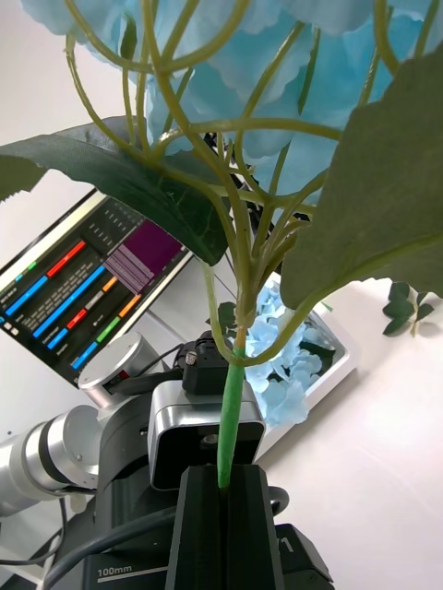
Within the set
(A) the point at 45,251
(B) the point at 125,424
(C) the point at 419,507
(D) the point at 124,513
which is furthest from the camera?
(A) the point at 45,251

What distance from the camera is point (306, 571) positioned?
0.149 metres

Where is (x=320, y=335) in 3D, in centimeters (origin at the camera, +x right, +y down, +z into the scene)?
(16.7, 6.3, 58.4)

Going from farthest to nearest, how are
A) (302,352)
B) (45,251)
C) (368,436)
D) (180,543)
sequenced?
1. (45,251)
2. (302,352)
3. (368,436)
4. (180,543)

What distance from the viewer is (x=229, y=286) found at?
2349mm

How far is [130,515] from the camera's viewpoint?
0.545 ft

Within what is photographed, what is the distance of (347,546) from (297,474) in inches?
4.73

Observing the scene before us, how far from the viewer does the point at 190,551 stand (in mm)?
80

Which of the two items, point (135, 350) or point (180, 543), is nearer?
point (180, 543)

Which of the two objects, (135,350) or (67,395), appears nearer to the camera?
(135,350)

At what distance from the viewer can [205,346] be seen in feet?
0.470

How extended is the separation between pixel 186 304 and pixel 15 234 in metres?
1.101

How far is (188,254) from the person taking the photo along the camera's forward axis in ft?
6.990

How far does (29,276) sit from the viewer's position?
1.748 m

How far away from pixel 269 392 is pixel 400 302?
253 mm

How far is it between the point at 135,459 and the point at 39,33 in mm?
2410

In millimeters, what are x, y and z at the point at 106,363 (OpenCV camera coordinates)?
(-91, 56, 299)

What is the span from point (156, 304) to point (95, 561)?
2.204 meters

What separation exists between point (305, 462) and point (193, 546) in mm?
467

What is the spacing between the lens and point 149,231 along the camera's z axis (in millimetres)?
2023

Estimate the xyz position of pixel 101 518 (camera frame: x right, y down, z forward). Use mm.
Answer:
(-56, 108, 174)

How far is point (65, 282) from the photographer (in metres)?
1.802

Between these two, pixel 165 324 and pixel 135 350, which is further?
pixel 165 324
